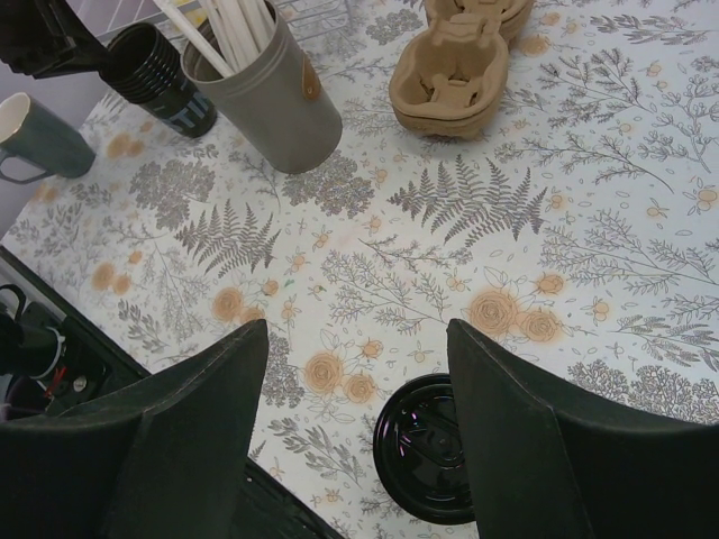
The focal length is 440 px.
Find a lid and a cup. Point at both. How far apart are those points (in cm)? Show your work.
Lid: at (418, 446), depth ≈ 28.7 cm
Cup: at (275, 100), depth ≈ 42.8 cm
Gap across the image ≈ 30.6 cm
Depth gap = 42.8 - 28.7 = 14.1 cm
Total distance = √(gap across the image² + depth gap²) = √(30.6² + 14.1²) = 33.7 cm
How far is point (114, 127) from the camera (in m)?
0.697
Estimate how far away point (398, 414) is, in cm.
28.8
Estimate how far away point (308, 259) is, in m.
0.485
